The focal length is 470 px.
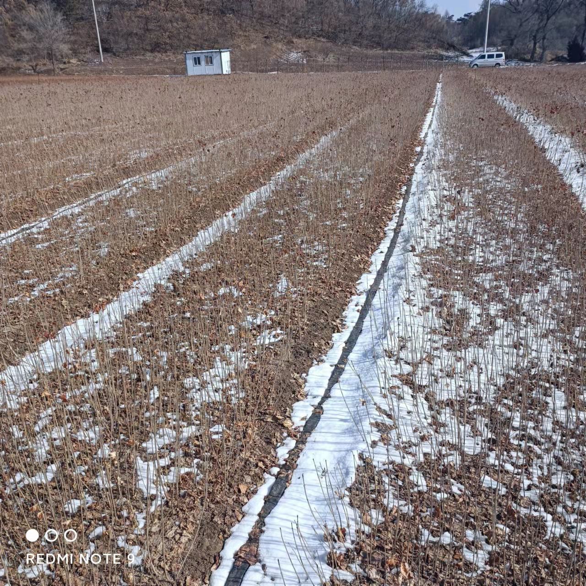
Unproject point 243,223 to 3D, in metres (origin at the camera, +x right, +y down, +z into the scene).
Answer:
(-0.74, -1.03, 7.01)

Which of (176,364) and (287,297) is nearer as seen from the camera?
(176,364)

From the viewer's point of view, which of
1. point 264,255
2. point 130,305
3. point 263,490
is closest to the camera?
point 263,490

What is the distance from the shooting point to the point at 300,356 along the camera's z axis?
4.24m

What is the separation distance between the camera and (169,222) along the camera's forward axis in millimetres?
7316

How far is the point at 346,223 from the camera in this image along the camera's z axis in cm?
714

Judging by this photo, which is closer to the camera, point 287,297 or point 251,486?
point 251,486

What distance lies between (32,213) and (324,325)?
5.74m

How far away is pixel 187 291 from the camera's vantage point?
5.27 m

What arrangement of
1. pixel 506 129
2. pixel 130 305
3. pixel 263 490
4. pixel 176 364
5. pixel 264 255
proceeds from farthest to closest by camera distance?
pixel 506 129, pixel 264 255, pixel 130 305, pixel 176 364, pixel 263 490

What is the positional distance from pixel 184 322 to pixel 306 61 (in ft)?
171

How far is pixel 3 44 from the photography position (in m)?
46.8

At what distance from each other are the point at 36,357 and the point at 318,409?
2529mm

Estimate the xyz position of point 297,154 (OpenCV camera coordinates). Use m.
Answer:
(0.12, -3.35, 11.44)

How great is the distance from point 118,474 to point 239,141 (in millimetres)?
10666

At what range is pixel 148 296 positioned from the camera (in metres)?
5.25

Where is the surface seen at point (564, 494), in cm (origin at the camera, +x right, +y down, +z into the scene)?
(148, 110, 258)

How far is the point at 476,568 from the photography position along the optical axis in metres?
2.29

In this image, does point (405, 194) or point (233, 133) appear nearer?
point (405, 194)

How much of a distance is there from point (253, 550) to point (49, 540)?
106cm

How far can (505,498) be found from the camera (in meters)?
2.71

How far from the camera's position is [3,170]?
9.73m

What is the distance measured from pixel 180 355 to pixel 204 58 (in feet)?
138
